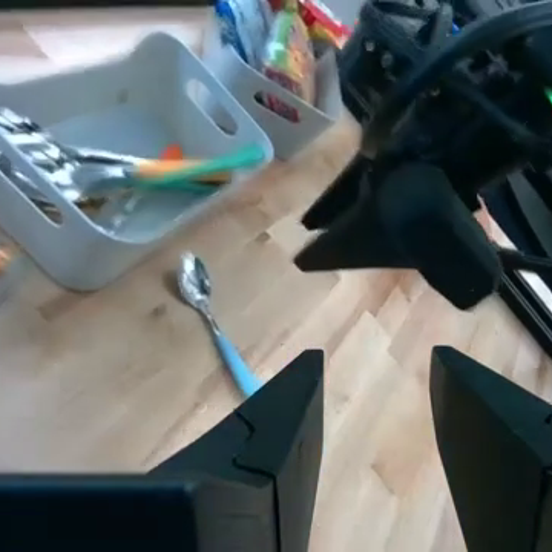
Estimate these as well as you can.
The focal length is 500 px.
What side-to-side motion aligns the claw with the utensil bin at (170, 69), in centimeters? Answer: 15.6 cm left
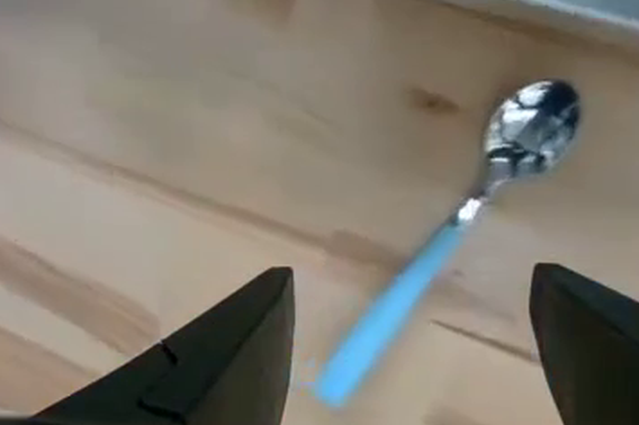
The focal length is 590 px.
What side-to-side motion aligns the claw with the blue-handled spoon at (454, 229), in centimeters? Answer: 2.3 cm right
